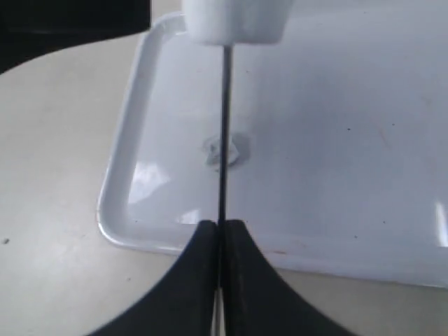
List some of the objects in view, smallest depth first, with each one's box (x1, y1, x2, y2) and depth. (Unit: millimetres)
1. white plastic tray: [98, 1, 448, 287]; 217 mm
2. clear plastic piece: [204, 134, 239, 172]; 230 mm

